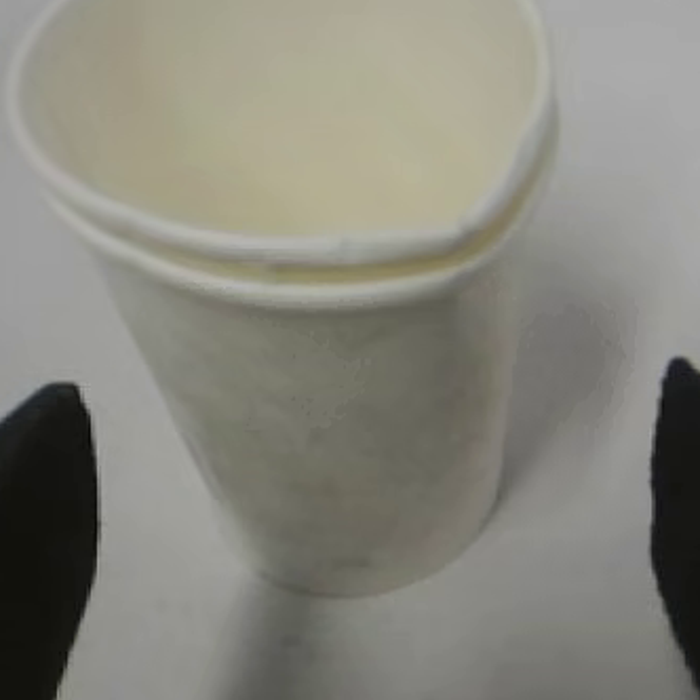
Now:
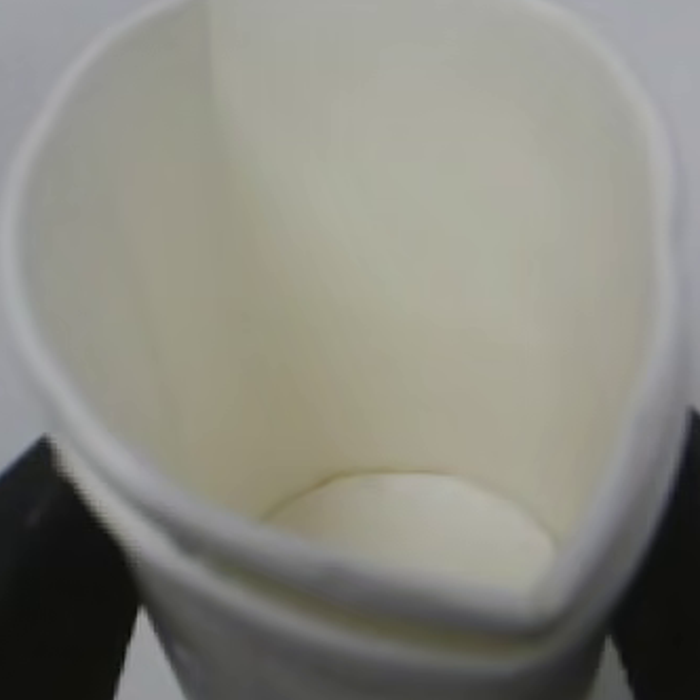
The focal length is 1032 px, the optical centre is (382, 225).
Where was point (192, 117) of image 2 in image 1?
[228, 8]
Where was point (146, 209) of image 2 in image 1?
[198, 78]
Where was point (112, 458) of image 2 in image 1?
on the gripper
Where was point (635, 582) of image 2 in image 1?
on the gripper
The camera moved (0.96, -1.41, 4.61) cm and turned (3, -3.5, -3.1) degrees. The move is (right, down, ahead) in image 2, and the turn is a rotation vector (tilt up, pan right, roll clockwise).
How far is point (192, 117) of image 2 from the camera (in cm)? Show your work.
In image 1: (228, 8)
Lens distortion: small
Corrected for the turn = (228, 8) rotated by (-3, 3.5, 3.1) degrees = (303, 59)
Parallax in x = 303 - 192 = 111 px
Pixels from centre = 303 - 382 = -79 px
Depth = (focal length * move right - pixels from centre * move ahead) / parallax = (1032 * 0.96 - (-79) * 4.61) / 111 = (990.72 - (-364.19)) / 111 = 1354.91 / 111 = 12.2 cm
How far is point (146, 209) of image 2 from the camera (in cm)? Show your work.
In image 1: (198, 78)
Lens distortion: small
Corrected for the turn = (198, 78) rotated by (-3, 3.5, 3.1) degrees = (270, 126)
Parallax in x = 270 - 146 = 124 px
Pixels from centre = 270 - 382 = -112 px
Depth = (focal length * move right - pixels from centre * move ahead) / parallax = (1032 * 0.96 - (-112) * 4.61) / 124 = (990.72 - (-516.32)) / 124 = 1507.04 / 124 = 12.2 cm
